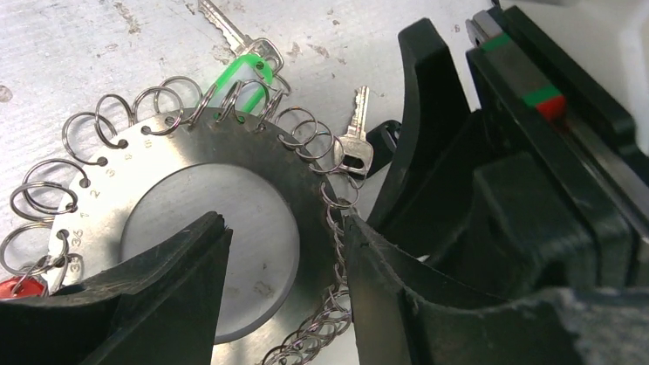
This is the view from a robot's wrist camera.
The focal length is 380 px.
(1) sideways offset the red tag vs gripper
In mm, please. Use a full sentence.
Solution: Lining my fingers up with the red tag takes a sideways move of 103 millimetres to the left.
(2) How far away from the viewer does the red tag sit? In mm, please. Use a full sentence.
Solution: The estimated depth of the red tag from the camera is 154 millimetres.
